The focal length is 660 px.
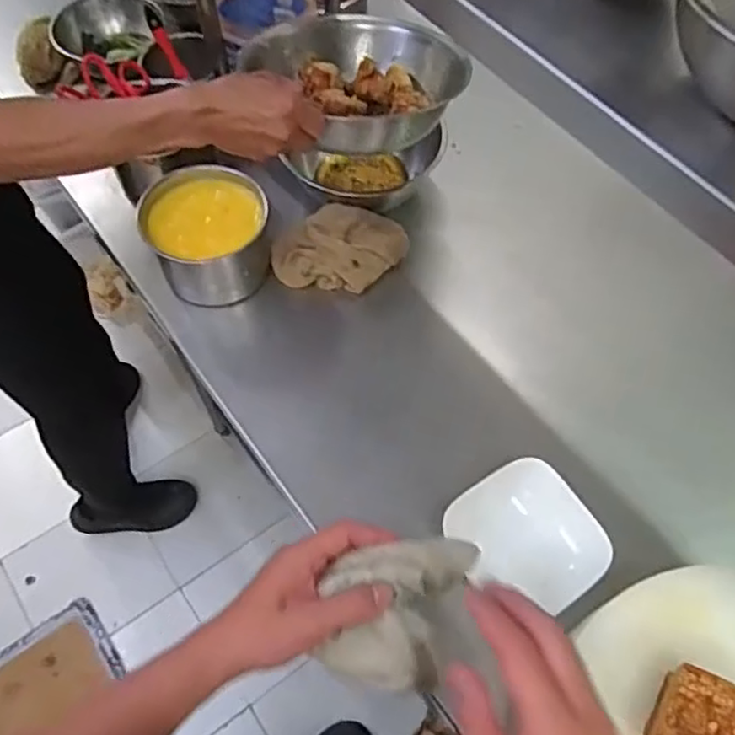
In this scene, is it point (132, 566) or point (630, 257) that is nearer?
point (630, 257)

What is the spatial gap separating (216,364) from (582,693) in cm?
66.3

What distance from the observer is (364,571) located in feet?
1.665

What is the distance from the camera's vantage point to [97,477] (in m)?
1.496

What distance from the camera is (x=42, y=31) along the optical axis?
3.455 feet

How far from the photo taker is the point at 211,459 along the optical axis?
1596 millimetres

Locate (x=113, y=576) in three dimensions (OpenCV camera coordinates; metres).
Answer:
(-0.574, 0.476, 1.525)

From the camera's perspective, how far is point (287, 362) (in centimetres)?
91.2

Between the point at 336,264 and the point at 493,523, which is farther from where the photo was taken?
the point at 336,264

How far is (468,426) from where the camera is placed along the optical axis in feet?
2.740

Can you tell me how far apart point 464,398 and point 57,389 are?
3.050ft

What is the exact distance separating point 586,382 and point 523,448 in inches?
6.38

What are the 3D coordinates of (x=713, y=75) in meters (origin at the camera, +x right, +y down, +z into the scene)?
(0.190, -0.160, 0.359)

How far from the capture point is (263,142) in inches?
26.29

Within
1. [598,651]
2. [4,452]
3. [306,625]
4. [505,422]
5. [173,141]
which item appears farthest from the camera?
[4,452]

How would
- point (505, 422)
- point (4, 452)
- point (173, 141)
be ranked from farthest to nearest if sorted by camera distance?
point (4, 452), point (505, 422), point (173, 141)

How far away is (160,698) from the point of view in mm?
443

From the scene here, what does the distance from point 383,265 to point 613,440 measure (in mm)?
384

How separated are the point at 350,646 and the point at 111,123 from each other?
50.5cm

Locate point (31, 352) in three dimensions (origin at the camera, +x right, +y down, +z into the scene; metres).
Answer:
(-0.649, -0.028, 1.316)

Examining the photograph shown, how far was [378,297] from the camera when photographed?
2.894 feet

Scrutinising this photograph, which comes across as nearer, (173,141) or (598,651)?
(598,651)

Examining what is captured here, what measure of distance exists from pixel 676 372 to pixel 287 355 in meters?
0.509
